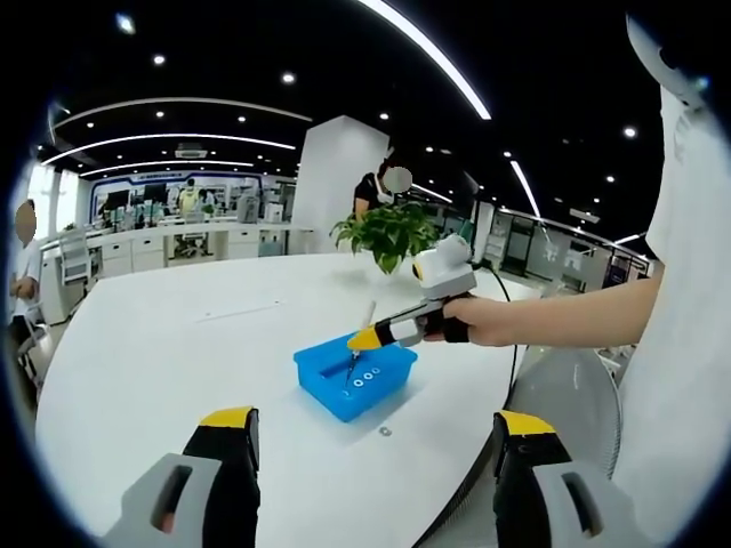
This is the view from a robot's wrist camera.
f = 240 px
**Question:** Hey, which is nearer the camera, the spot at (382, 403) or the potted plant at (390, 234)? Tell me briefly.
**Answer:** Going with the spot at (382, 403).

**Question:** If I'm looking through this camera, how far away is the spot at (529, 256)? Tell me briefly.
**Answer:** Around 512.7 centimetres.

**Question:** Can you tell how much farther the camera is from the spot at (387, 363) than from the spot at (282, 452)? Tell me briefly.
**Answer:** Just about 20.7 centimetres.

